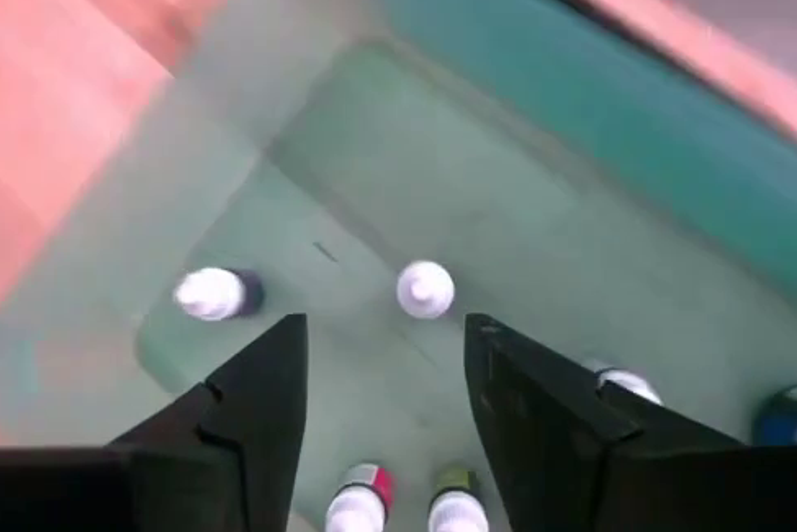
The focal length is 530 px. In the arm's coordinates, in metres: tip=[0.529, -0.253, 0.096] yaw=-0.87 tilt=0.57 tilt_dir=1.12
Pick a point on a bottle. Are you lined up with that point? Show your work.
Bottle: at (218, 293)
Spot straight below the gripper: (428, 330)
Offset right in the picture ≈ -0.062 m
Offset up in the picture ≈ 0.012 m
Picture right, in the arm's axes = (cos(yaw), sin(yaw)) = (cos(-0.87), sin(-0.87)) = (0.645, -0.764)
Picture up, in the arm's axes = (-sin(yaw), cos(yaw)) = (0.764, 0.645)
Move = offset right · picture right + offset up · picture up = -0.062 · (0.645, -0.764) + 0.012 · (0.764, 0.645) = (-0.031, 0.055) m
New position = tip + move = (0.529, -0.253) + (-0.031, 0.055) = (0.498, -0.198) m
Distance to move = √((-0.031)² + 0.055²) = 0.063 m
Lined up (within 0.02 m)? 0.063 ≥ 0.02, so no
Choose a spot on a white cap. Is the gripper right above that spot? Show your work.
White cap: at (424, 284)
Spot straight below the gripper: (428, 330)
Offset right in the picture ≈ 0.003 m
Offset up in the picture ≈ 0.013 m
Picture right, in the arm's axes = (cos(yaw), sin(yaw)) = (cos(-0.87), sin(-0.87)) = (0.645, -0.764)
Picture up, in the arm's axes = (-sin(yaw), cos(yaw)) = (0.764, 0.645)
Move = offset right · picture right + offset up · picture up = 0.003 · (0.645, -0.764) + 0.013 · (0.764, 0.645) = (0.012, 0.006) m
New position = tip + move = (0.529, -0.253) + (0.012, 0.006) = (0.541, -0.247) m
Distance to move = √(0.012² + 0.006²) = 0.013 m
Lined up (within 0.02 m)? 0.013 < 0.02, so yes
